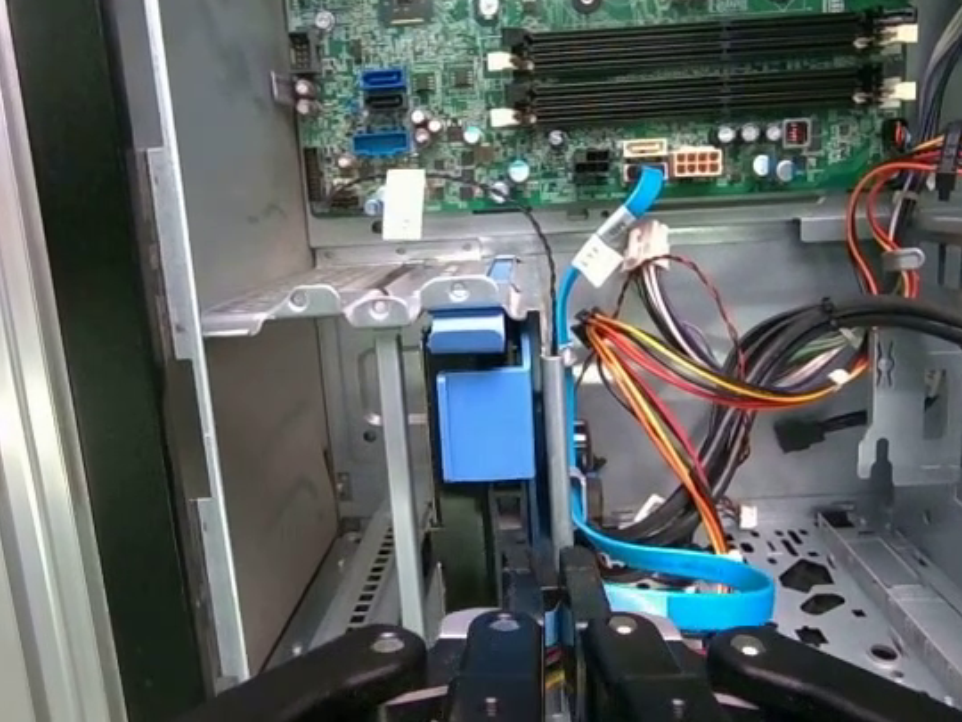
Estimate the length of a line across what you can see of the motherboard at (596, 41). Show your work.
Actual span ≈ 23.3 cm
Edges: (291, 41), (900, 41)
Span in the image = 900 - 291 = 609 px
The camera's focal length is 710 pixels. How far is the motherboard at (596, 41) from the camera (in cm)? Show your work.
Depth = focal length * actual span / span in the image = 710 * 23.3 / 609 = 27.2 cm
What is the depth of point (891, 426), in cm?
25.8
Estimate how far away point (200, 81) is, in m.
0.215
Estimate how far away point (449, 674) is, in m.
0.100
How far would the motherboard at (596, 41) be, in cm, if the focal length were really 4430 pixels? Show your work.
Depth = focal length * actual span / span in the image = 4430 * 23.3 / 609 = 169.5 cm
